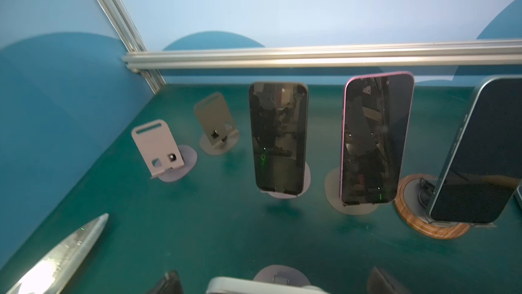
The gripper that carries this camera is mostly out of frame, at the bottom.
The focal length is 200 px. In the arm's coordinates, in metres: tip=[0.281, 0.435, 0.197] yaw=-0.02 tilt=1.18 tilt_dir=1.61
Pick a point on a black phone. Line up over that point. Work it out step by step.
Black phone: at (507, 125)
Spot straight below the gripper: (272, 284)
Error right in the image: about 0.211 m
Error up in the image: about 0.118 m
Image right, in the arm's axes = (cos(yaw), sin(yaw)) = (cos(-0.02), sin(-0.02)) = (1.000, -0.020)
Image up, in the arm's axes = (-sin(yaw), cos(yaw)) = (0.020, 1.000)
Move = error right * image right + error up * image up = 0.211 * (1.000, -0.020) + 0.118 * (0.020, 1.000) = (0.213, 0.114) m
Target = tip + move = (0.281, 0.435) + (0.213, 0.114) = (0.494, 0.549) m
Length of the move = sqrt(0.213^2 + 0.114^2) = 0.242 m
Lined up before moving (within 0.02 m)? 0.242 >= 0.02, so no
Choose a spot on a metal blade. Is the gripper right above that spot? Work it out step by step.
Metal blade: at (31, 290)
Spot straight below the gripper: (272, 284)
Error right in the image: about -0.341 m
Error up in the image: about 0.034 m (measured parallel to the ground, though from here the point appears below the landing spot)
Image right, in the arm's axes = (cos(yaw), sin(yaw)) = (cos(-0.02), sin(-0.02)) = (1.000, -0.020)
Image up, in the arm's axes = (-sin(yaw), cos(yaw)) = (0.020, 1.000)
Move = error right * image right + error up * image up = -0.341 * (1.000, -0.020) + 0.034 * (0.020, 1.000) = (-0.340, 0.041) m
Target = tip + move = (0.281, 0.435) + (-0.340, 0.041) = (-0.059, 0.476) m
Length of the move = sqrt((-0.340)^2 + 0.041^2) = 0.342 m
Lined up (within 0.02 m)? 0.342 >= 0.02, so no
